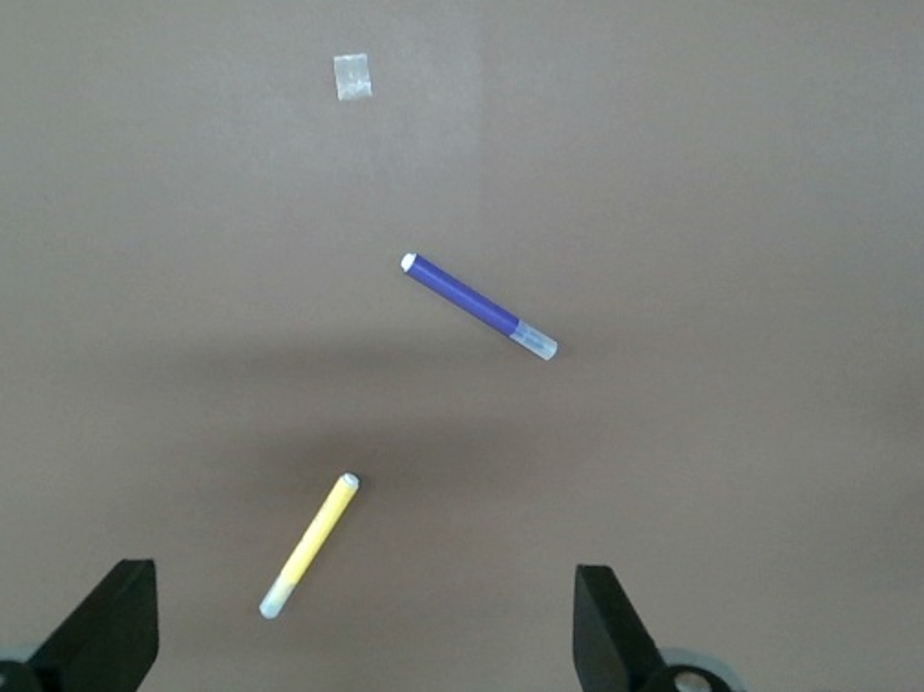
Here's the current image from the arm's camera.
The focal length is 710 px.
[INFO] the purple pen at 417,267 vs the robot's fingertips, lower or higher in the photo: Higher.
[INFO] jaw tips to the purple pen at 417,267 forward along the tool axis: 363 millimetres.
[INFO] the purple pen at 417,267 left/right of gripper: Right.
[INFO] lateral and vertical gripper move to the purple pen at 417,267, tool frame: Right 13 millimetres, up 64 millimetres.
